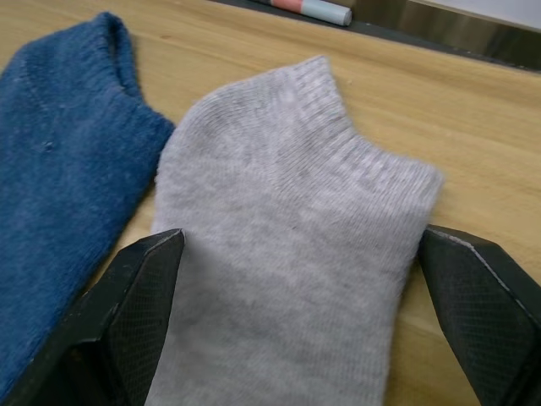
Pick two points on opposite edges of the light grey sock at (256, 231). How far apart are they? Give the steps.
Physical size: about 8.0 cm
Opposite edges: (153, 228), (419, 237)
Size in the image = sqrt((419 - 153)^2 + (237 - 228)^2) = 266 px
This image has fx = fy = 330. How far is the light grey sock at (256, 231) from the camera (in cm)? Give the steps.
Depth = focal length * physical size / size in the image = 330 * 8.0 / 266 = 9.9 cm
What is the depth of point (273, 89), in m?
0.117
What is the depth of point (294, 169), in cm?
10.4
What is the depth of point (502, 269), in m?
0.066
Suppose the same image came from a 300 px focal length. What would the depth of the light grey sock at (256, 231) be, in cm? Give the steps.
Depth = focal length * physical size / size in the image = 300 * 8.0 / 266 = 9.0 cm
